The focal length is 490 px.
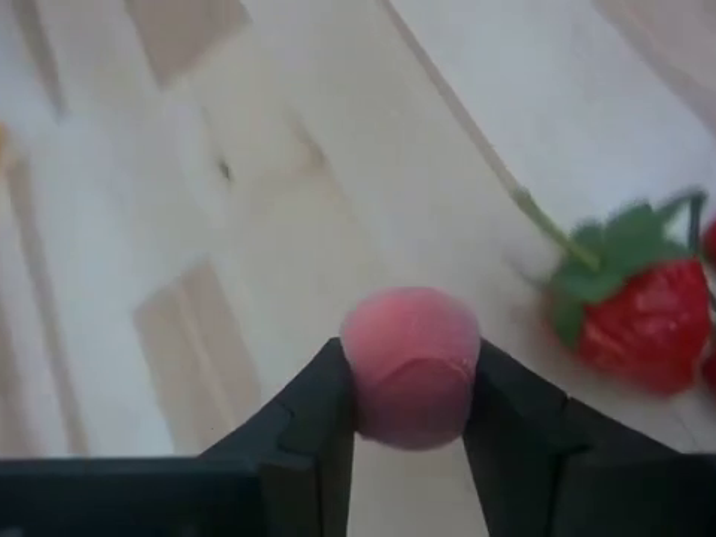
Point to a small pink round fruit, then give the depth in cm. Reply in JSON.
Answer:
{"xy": [412, 366], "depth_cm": 8.5}

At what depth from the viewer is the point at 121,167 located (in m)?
0.191

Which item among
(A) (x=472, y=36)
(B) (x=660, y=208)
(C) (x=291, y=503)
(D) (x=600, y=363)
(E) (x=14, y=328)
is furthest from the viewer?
(E) (x=14, y=328)

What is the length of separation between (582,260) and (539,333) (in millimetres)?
29

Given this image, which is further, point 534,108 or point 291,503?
point 534,108

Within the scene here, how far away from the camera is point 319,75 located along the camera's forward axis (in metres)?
0.163

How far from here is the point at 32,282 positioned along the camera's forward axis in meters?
0.198

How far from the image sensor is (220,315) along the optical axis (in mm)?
160

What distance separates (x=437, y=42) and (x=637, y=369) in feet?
0.361

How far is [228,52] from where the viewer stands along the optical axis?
181 millimetres

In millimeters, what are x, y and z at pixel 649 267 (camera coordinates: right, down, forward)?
(54, 0, 89)

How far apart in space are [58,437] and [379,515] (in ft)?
0.411

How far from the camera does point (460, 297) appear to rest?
13.2cm

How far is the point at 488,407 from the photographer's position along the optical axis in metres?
0.080

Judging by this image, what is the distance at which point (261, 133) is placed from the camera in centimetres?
16.8

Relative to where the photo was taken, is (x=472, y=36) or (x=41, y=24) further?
(x=41, y=24)

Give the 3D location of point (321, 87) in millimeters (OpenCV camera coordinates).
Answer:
(-12, -61, 162)

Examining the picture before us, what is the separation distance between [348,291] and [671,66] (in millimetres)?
104
